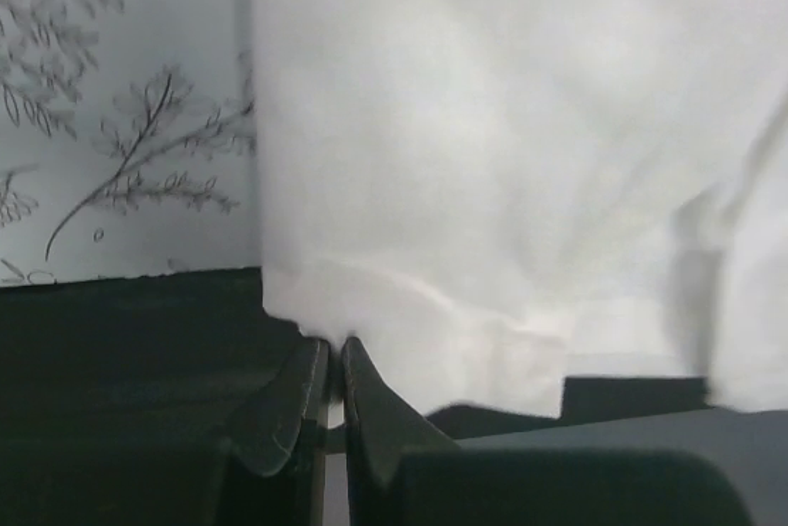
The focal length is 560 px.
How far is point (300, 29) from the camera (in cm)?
10.6
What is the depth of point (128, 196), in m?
0.13
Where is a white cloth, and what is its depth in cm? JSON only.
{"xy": [504, 117], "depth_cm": 12.4}
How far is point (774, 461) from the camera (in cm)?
23.9
